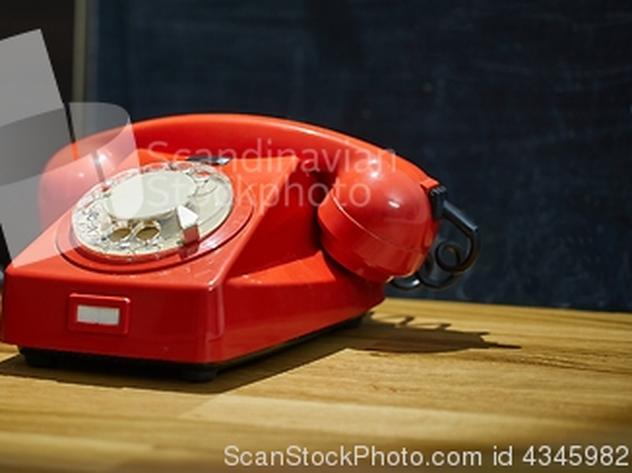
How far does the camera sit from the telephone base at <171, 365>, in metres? 0.858 metres
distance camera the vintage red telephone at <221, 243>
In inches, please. 34.5 inches
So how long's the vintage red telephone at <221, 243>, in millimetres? 228 millimetres
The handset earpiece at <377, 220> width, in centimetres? 6.3 centimetres
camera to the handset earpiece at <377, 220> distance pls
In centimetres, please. 90.4 centimetres
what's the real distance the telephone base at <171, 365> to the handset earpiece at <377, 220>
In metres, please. 0.133 metres
